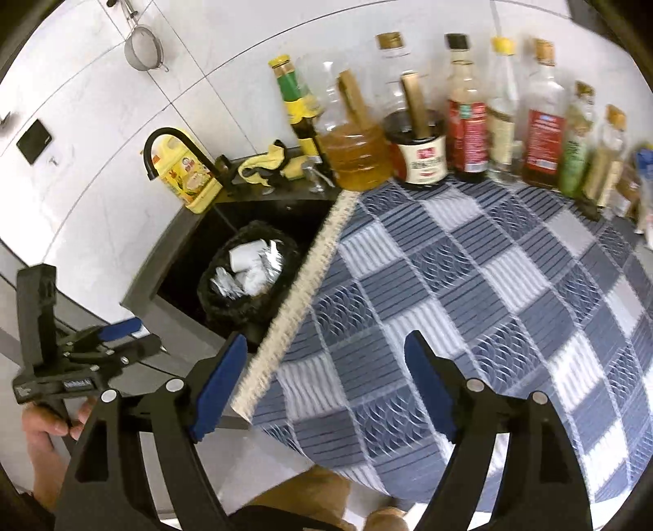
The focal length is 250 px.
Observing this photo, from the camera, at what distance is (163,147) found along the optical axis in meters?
0.512

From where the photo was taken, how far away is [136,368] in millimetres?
585

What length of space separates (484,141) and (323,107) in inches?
10.79

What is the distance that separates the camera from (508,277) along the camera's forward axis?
255 mm

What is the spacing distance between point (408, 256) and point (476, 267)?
0.096 meters

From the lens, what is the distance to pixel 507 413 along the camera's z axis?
55mm

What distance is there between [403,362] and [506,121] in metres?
0.351

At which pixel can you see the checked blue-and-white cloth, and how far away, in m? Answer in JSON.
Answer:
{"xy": [469, 294], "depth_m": 0.268}

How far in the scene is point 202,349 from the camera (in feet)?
1.260

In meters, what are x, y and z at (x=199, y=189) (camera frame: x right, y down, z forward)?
(-0.343, -0.229, 0.614)

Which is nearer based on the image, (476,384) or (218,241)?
(476,384)

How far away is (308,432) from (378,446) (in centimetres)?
8.4

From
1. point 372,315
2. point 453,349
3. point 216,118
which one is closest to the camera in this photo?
point 453,349

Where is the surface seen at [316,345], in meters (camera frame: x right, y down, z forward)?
(-0.008, 0.095, 0.312)

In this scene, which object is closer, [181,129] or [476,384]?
[476,384]

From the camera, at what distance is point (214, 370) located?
0.273ft

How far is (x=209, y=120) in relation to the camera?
1.812ft

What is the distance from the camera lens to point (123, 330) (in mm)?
214
